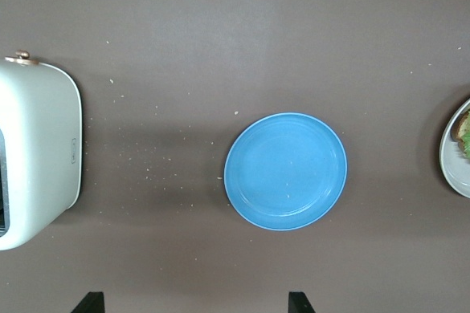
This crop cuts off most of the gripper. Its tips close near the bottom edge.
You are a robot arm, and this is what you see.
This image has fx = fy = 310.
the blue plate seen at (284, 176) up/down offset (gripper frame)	up 37 millimetres
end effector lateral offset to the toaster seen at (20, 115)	left 202 millimetres
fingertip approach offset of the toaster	179 millimetres
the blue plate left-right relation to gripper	right
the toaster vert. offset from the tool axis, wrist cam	up 118 millimetres
